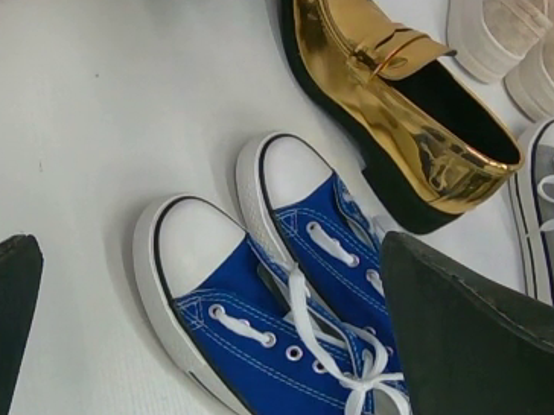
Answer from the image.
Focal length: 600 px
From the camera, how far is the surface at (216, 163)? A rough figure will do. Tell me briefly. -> Estimated at 17 inches.
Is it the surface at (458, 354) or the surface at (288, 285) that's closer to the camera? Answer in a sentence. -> The surface at (458, 354) is in front.
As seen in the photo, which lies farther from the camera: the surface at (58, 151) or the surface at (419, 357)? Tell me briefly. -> The surface at (58, 151), by depth.
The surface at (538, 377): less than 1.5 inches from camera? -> No
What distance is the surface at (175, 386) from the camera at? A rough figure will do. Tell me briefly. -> Approximately 14 inches.
